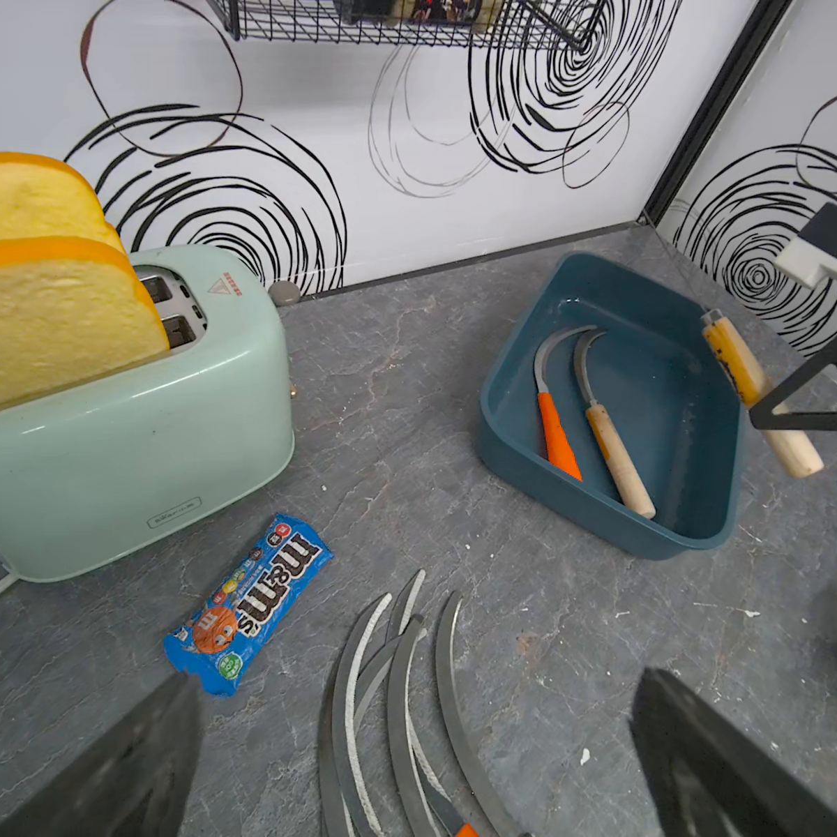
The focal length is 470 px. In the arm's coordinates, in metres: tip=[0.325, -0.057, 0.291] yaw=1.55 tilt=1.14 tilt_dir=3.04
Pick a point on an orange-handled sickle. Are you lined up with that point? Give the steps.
Orange-handled sickle: pixel (557, 443)
Going straight down, the gripper lands at: (341, 776)
Error right in the picture ≈ 0.198 m
Error up in the picture ≈ 0.266 m
Picture right, in the arm's axes = (cos(yaw), sin(yaw)) = (cos(1.55), sin(1.55)) = (0.021, 1.000)
Picture up, in the arm's axes = (-sin(yaw), cos(yaw)) = (-1.000, 0.021)
Move = error right × picture right + error up × picture up = 0.198 × (0.021, 1.000) + 0.266 × (-1.000, 0.021) = (-0.262, 0.204) m
New position = tip + move = (0.325, -0.057) + (-0.262, 0.204) = (0.063, 0.147) m
Distance to move = √((-0.262)² + 0.204²) = 0.332 m
Lined up (within 0.02 m)? 0.332 ≥ 0.02, so no
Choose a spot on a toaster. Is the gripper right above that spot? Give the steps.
Toaster: pixel (69, 475)
Going straight down, the gripper lands at: (341, 776)
Error right in the picture ≈ -0.177 m
Error up in the picture ≈ 0.127 m
Picture right, in the arm's axes = (cos(yaw), sin(yaw)) = (cos(1.55), sin(1.55)) = (0.021, 1.000)
Picture up, in the arm's axes = (-sin(yaw), cos(yaw)) = (-1.000, 0.021)
Move = error right × picture right + error up × picture up = -0.177 × (0.021, 1.000) + 0.127 × (-1.000, 0.021) = (-0.131, -0.174) m
New position = tip + move = (0.325, -0.057) + (-0.131, -0.174) = (0.194, -0.231) m
Distance to move = √((-0.131)² + (-0.174)²) = 0.218 m
Lined up (within 0.02 m)? 0.218 ≥ 0.02, so no
